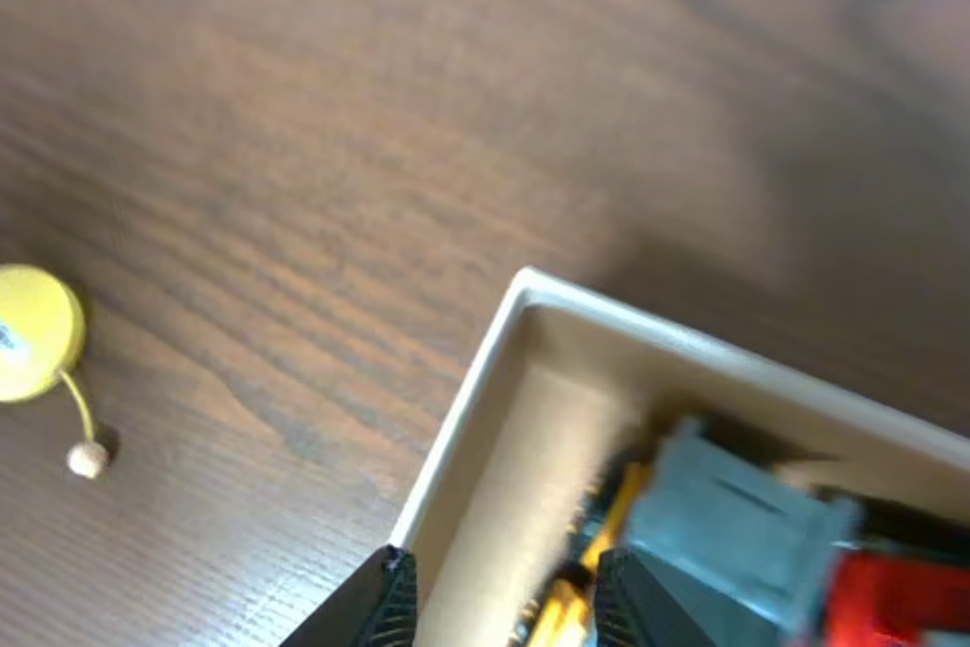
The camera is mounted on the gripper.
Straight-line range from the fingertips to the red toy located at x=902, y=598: 13.9 cm.
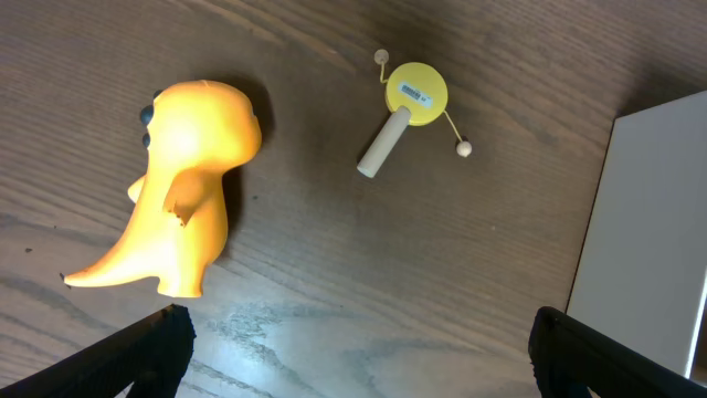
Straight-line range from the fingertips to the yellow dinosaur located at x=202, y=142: 16.7 cm.
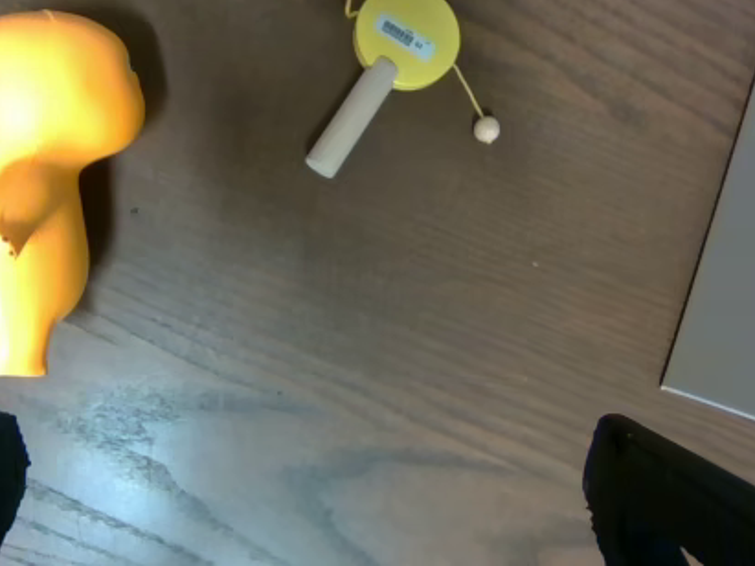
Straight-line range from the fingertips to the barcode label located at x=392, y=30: 22.4 cm.
